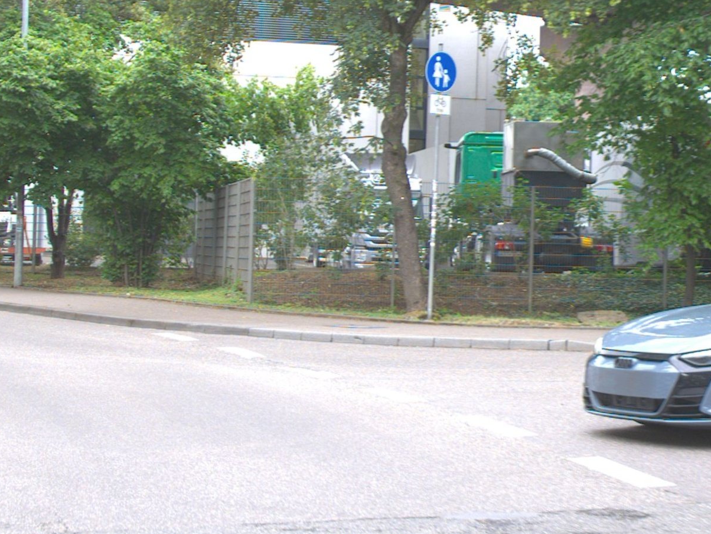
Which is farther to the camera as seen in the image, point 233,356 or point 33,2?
point 33,2

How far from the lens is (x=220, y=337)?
1084 inches

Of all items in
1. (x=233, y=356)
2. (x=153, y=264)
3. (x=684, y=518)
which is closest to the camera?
(x=684, y=518)

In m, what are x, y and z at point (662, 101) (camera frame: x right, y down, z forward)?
(4.69, -2.50, 30.80)

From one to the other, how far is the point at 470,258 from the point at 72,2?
37.1 feet

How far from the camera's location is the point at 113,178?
40.3 meters

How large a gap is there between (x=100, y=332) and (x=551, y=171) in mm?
14590

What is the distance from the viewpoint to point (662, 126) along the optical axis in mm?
29765

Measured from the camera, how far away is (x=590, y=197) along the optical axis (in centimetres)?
4088

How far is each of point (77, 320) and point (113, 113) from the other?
999 centimetres

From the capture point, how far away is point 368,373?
21539 mm

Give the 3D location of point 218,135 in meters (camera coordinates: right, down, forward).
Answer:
(-2.73, -2.61, 40.40)

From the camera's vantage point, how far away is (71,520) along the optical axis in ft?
36.6

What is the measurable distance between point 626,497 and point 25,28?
32.6 m

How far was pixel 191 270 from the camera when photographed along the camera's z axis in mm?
43691

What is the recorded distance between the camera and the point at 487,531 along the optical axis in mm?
10646

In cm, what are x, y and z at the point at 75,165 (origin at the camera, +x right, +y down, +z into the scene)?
(-550, -198, 3991)

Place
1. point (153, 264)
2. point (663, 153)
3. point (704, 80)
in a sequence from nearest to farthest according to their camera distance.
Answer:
point (704, 80), point (663, 153), point (153, 264)

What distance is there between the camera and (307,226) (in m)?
37.7

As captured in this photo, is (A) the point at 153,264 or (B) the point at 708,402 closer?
(B) the point at 708,402

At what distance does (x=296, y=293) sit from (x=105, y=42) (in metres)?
9.36

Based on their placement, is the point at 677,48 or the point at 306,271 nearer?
the point at 677,48

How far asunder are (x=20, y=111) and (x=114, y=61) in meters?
2.34
